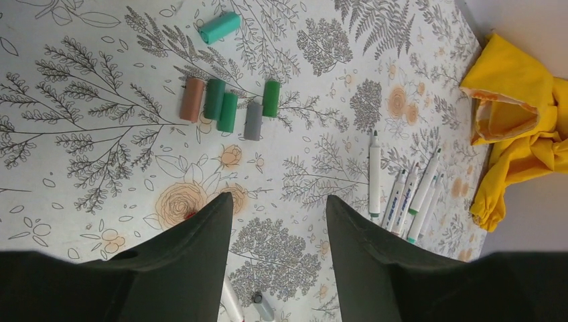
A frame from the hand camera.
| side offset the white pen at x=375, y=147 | Right 110 mm |
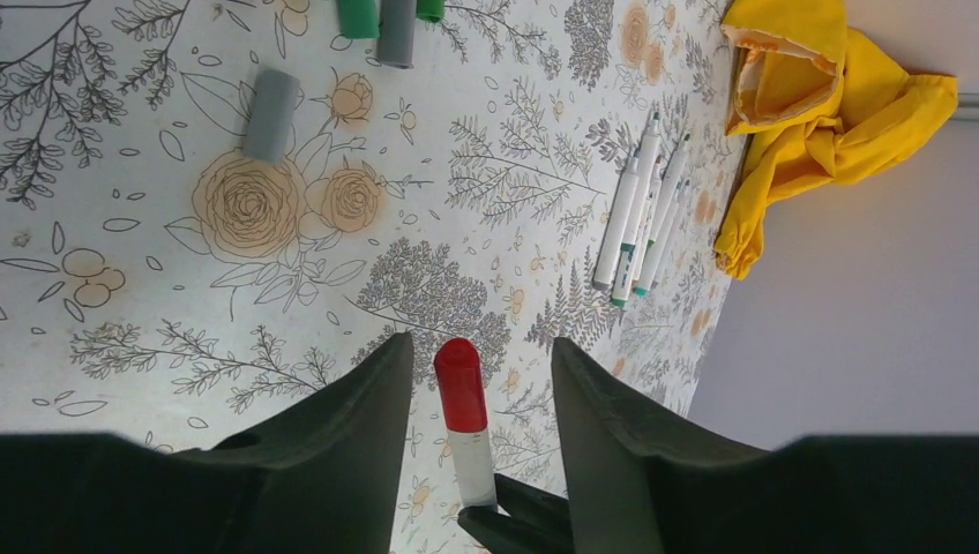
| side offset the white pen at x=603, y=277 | Right 88 mm |
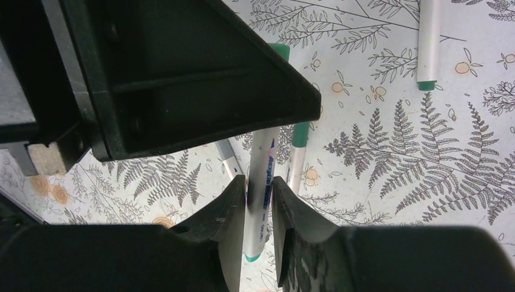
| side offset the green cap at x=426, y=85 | Right 123 mm |
